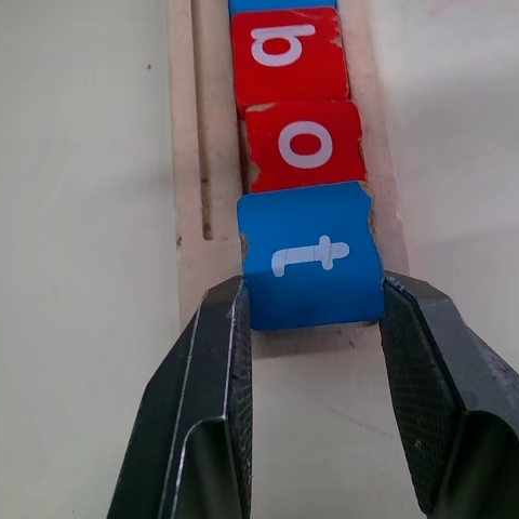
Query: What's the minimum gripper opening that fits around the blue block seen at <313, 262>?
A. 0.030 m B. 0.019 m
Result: A.
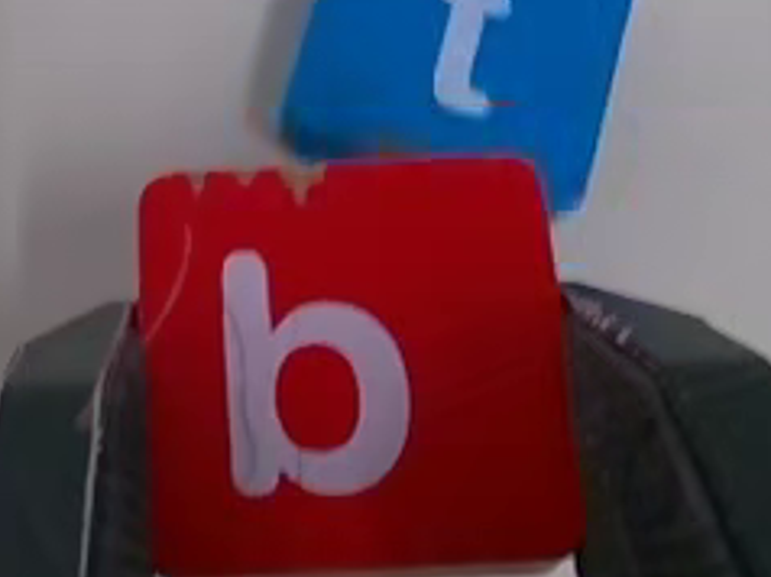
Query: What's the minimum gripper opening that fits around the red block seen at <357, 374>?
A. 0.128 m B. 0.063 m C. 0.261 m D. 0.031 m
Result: D.
